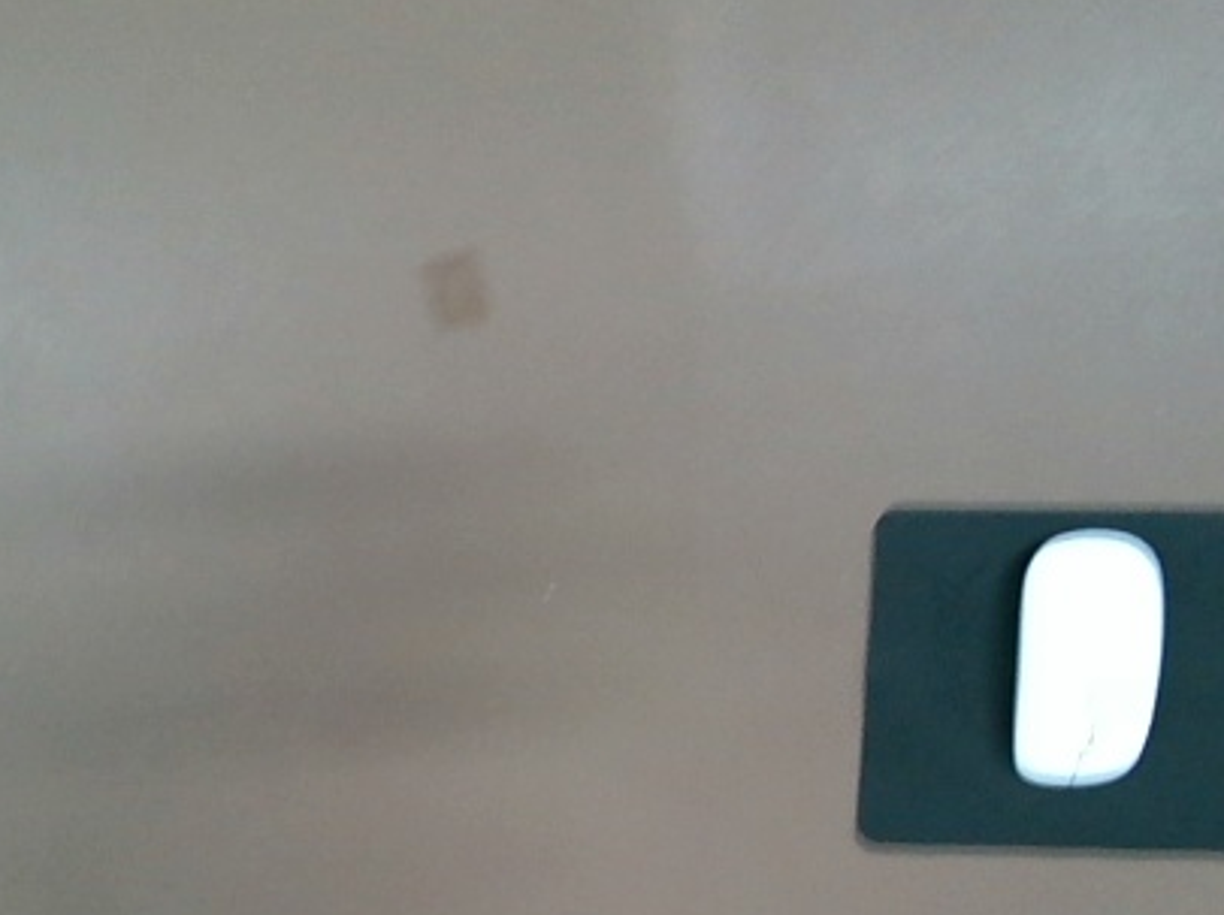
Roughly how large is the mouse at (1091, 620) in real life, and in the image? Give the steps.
Actual size ≈ 11.6 cm
Opposite edges: (1084, 785), (1095, 529)
Apparent size = sqrt((1095 - 1084)^2 + (785 - 529)^2) = 256 px
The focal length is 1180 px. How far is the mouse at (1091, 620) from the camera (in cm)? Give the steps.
Distance = focal length * actual size / apparent size = 1180 * 11.6 / 256 = 53.5 cm
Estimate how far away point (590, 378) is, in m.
0.50
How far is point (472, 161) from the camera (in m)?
0.48
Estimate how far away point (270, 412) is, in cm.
51.4
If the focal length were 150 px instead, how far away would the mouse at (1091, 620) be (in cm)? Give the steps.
Distance = focal length * actual size / apparent size = 150 * 11.6 / 256 = 6.8 cm
